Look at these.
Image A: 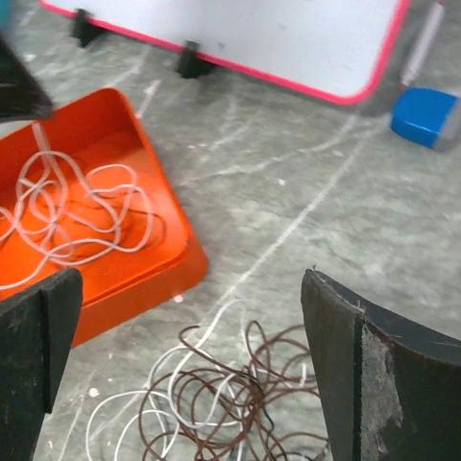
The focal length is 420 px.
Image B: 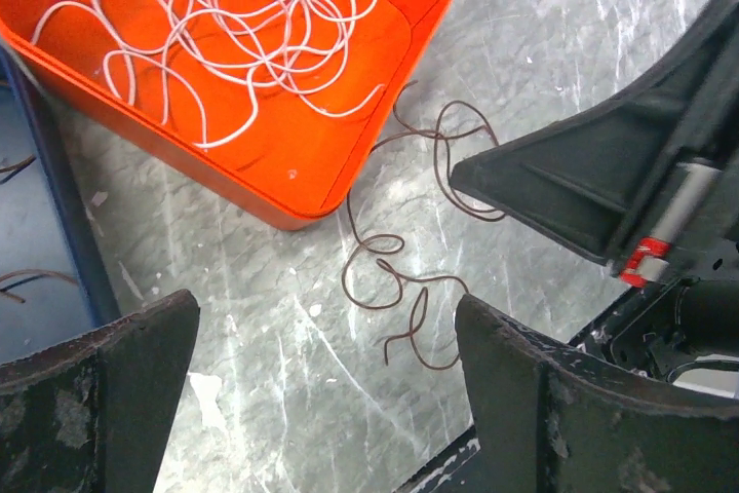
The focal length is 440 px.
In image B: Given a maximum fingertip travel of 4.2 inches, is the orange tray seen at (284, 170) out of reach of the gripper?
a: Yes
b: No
a
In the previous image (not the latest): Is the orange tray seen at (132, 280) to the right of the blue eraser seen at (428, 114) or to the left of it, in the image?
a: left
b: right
a
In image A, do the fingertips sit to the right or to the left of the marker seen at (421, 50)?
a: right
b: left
b
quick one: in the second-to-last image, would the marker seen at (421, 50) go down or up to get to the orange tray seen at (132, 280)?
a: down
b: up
a
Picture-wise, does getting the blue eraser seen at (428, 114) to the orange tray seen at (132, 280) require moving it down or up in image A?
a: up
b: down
b
